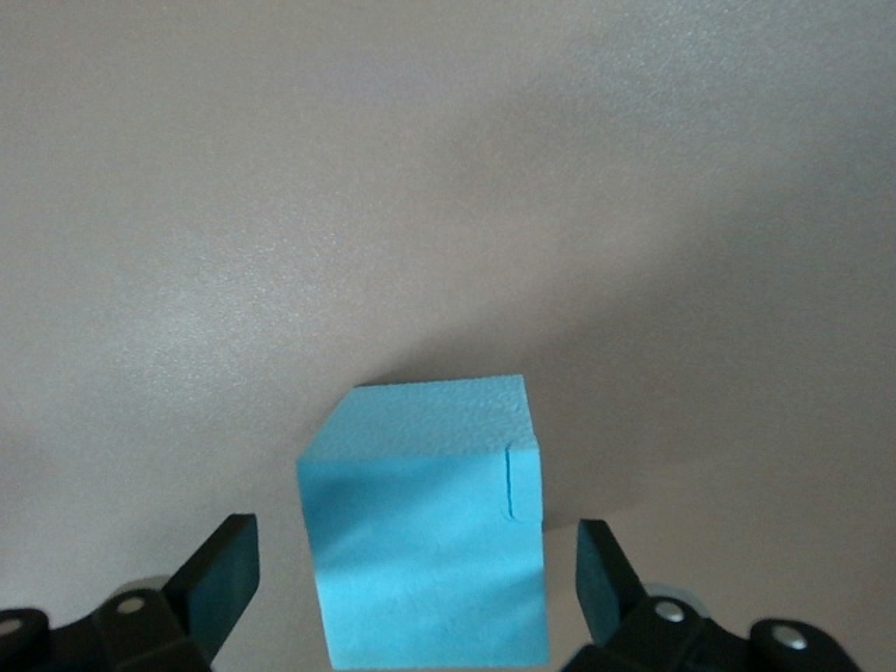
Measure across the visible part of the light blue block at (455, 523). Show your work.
Actual size ≈ 5.7 cm
Edge pixels: (308, 532), (540, 519)
Size in the image = √((540 − 308)² + (532 − 519)²) = 232 px
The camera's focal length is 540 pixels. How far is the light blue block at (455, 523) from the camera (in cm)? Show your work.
Depth = focal length × actual size / size in the image = 540 × 5.7 / 232 = 13.3 cm
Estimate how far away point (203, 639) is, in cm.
11.8
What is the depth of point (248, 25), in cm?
16.4
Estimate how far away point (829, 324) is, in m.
0.173
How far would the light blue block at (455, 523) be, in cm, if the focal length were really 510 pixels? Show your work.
Depth = focal length × actual size / size in the image = 510 × 5.7 / 232 = 12.5 cm
